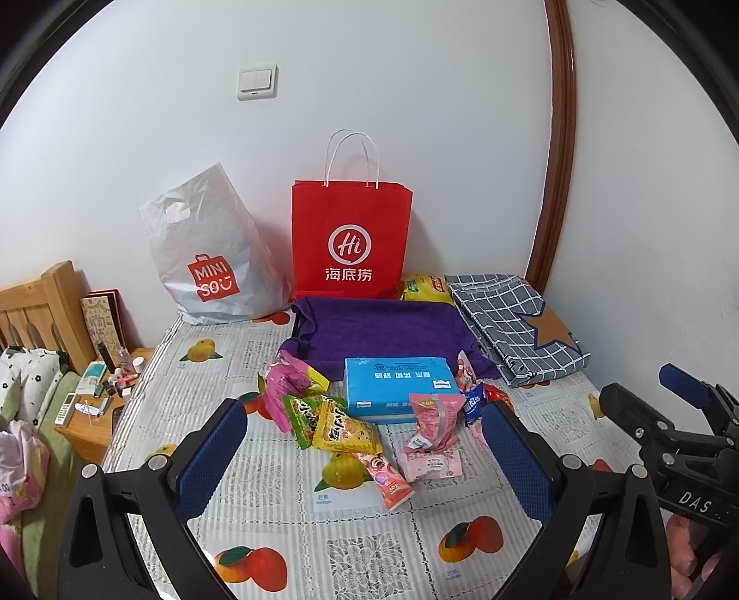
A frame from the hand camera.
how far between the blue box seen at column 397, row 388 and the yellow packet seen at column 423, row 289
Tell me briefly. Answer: It's about 13.6 inches.
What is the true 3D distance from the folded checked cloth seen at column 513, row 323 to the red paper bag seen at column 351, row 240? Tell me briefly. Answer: Close to 16.0 inches.
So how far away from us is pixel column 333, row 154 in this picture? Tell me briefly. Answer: Its depth is about 21.7 inches.
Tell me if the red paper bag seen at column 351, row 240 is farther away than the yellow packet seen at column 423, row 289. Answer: no
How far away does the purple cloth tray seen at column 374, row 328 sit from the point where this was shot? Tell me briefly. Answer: 22.7 inches, roughly.
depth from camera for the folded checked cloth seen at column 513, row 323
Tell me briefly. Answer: It's 23.3 inches away.
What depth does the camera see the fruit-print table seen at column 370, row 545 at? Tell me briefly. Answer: 9.2 inches, roughly.
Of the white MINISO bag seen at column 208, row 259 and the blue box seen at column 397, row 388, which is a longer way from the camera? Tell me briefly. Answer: Probably the white MINISO bag.
